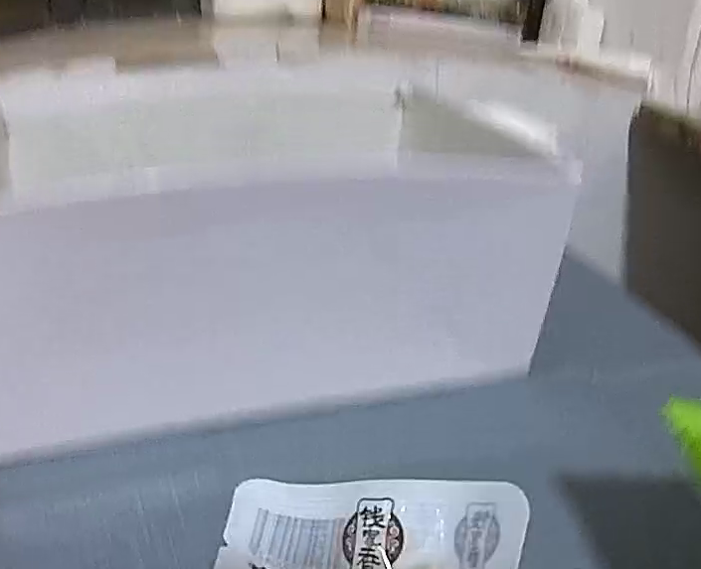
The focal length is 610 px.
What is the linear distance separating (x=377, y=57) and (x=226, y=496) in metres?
0.45

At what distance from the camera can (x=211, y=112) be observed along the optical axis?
1.311 feet

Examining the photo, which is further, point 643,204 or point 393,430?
point 643,204

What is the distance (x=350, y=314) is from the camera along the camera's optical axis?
0.27m

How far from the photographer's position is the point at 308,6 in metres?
0.86

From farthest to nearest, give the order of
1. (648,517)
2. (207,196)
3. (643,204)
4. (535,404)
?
(643,204) → (535,404) → (648,517) → (207,196)

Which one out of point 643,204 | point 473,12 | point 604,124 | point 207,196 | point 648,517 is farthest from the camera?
point 473,12

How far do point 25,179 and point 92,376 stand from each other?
20.8 centimetres

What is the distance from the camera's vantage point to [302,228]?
24.0 centimetres

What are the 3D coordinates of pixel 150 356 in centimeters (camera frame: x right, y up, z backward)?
(-8.3, -2.8, -24.3)

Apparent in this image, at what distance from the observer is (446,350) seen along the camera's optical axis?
301 millimetres

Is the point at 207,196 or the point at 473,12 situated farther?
the point at 473,12

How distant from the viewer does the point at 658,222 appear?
2.754 ft

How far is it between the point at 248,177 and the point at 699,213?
2.898 feet

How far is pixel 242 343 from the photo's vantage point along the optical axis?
256mm

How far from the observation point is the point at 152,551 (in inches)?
8.13

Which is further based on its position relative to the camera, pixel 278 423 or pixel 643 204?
pixel 643 204

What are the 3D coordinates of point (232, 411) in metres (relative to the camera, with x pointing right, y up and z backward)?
(-0.055, -0.057, -0.274)

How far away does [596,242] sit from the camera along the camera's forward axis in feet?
2.64

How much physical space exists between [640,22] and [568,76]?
24.1 cm

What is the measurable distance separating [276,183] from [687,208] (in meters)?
0.84

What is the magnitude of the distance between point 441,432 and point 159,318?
0.14 metres

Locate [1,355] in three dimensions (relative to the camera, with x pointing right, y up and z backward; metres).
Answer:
(-0.139, -0.021, -0.216)
